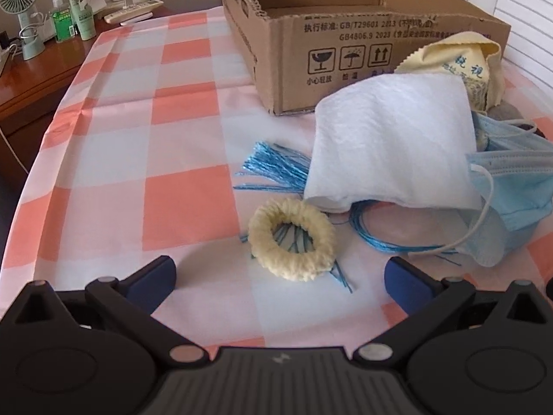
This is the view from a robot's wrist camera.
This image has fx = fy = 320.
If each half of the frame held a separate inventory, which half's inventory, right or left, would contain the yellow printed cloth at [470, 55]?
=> right
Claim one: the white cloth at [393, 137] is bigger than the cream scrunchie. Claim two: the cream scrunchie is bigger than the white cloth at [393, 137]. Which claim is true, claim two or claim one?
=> claim one
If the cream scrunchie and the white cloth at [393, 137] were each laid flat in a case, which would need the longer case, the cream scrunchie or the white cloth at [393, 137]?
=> the white cloth
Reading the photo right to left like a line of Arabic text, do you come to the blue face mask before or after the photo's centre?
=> before
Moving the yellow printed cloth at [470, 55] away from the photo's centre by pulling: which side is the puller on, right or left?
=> right
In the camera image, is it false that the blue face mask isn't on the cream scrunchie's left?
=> no
